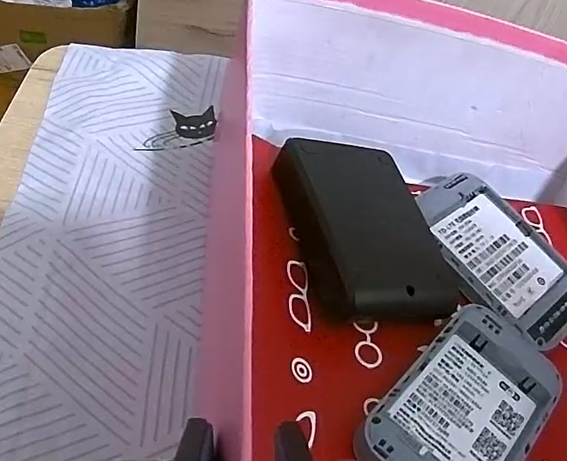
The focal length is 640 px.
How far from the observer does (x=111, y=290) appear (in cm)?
26.3

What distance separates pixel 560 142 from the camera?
33.0 centimetres

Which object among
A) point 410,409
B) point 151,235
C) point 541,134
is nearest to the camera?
point 410,409

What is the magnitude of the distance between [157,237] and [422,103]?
145mm

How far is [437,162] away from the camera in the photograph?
337 millimetres

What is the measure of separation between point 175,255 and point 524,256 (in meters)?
0.16

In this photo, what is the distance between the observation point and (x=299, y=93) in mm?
305

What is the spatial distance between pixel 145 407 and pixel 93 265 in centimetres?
6.9

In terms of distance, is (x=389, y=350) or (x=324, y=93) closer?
(x=389, y=350)

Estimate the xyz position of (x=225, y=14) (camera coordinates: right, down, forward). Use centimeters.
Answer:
(-9.8, -38.2, 108.3)

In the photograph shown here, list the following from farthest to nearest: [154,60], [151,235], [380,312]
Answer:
[154,60], [151,235], [380,312]

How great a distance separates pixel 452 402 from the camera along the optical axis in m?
0.24

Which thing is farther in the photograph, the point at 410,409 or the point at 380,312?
the point at 380,312

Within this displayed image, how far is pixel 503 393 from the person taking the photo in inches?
9.75

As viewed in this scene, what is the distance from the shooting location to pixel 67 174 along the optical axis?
297mm

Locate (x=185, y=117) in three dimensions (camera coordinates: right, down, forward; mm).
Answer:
(-52, -61, 339)

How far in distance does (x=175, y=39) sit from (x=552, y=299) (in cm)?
97.9

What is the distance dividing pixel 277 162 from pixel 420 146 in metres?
0.08

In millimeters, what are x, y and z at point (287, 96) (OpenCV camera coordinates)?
(2, -65, 306)

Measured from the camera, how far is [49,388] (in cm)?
22.9

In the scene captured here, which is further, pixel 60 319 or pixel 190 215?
pixel 190 215

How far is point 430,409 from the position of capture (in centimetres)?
23.2

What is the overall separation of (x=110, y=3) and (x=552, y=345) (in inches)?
45.50
